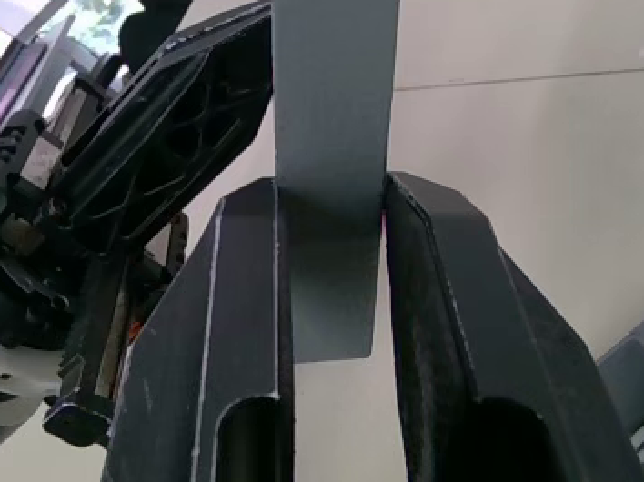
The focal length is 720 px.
> For this image, is the spot at column 637, row 290 less than 20 in away from the camera? Answer yes or no.
yes
> The spot at column 513, row 140 and the spot at column 10, row 357: which of them is farther from the lens?
the spot at column 513, row 140
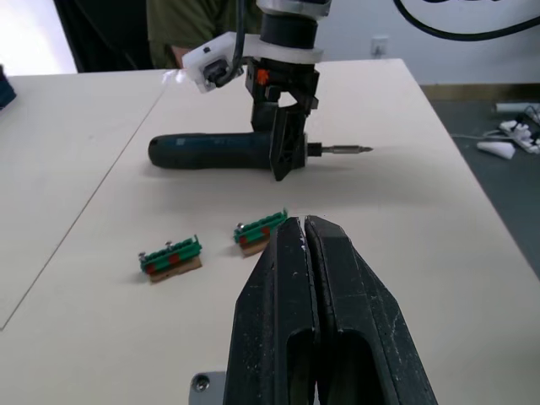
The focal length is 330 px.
> For this image, is the spot at column 103, row 202 less than 30 in away from the camera? Answer yes or no.
yes
> The spot at column 256, row 238 and the spot at column 121, row 141: which of them is farther from the lens?
the spot at column 121, row 141
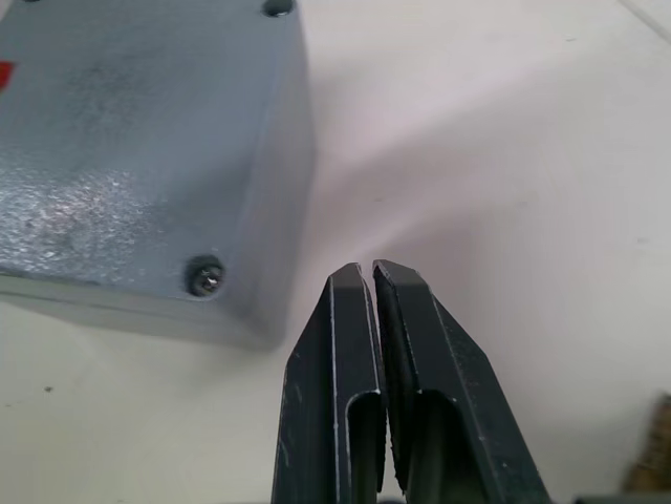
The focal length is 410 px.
> For this image, is the spot at column 369, row 169 less than 10 in away from the camera? Answer yes or no.
yes
> The spot at column 423, row 159 and the spot at column 411, row 350: which of them is farther from the lens?
the spot at column 423, row 159
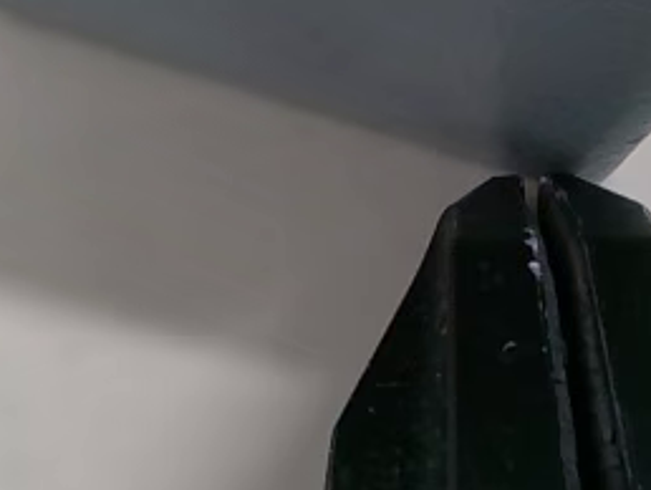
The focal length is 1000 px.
> For this image, is the spot at column 271, row 385 less than 6 in away from the camera? Answer yes or no.
yes
> The spot at column 306, row 82 and the spot at column 637, row 256: which of them is farther from the lens?
the spot at column 306, row 82
